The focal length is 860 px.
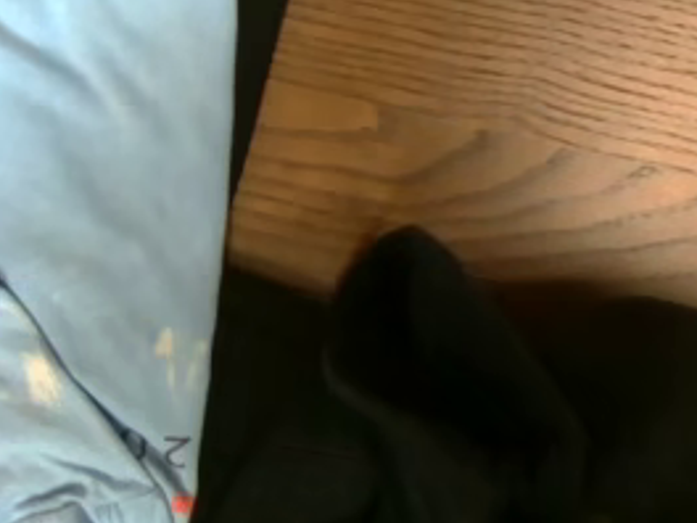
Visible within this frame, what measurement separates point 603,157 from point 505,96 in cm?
4.2

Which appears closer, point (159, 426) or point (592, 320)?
point (592, 320)

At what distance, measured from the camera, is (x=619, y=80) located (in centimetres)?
29.5

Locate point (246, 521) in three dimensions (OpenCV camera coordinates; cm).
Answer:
(-3.6, 9.8, 34.2)

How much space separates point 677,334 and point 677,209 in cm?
4.6

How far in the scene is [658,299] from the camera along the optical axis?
0.306 m

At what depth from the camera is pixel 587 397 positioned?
305mm

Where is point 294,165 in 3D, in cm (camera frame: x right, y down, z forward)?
(-1.8, -3.5, 32.2)

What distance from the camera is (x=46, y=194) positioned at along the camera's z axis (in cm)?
32.3

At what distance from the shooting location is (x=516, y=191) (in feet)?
1.013

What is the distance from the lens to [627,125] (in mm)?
297

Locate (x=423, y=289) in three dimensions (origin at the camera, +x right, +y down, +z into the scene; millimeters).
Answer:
(27, 10, 304)

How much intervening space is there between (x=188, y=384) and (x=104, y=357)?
30 millimetres

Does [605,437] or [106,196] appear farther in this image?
[106,196]

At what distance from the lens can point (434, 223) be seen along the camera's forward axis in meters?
0.316

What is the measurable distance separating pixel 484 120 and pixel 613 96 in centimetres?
4.8

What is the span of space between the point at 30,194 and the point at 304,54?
10.4 cm

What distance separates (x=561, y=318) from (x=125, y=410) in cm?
15.9

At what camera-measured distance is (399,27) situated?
12.07 inches

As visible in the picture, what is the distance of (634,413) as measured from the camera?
11.80 inches
